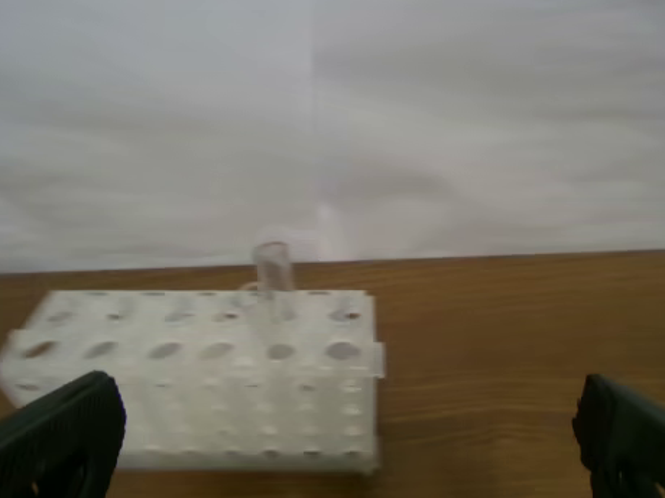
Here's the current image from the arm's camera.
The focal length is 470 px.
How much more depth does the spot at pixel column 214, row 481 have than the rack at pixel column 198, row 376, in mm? 37 millimeters
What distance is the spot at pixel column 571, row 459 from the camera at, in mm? 271 millimeters
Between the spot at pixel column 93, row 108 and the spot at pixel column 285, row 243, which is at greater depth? the spot at pixel column 285, row 243
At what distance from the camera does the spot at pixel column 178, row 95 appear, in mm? 340 millimeters
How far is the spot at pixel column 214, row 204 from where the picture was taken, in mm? 394 millimeters
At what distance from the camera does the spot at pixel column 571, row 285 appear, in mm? 392 millimeters
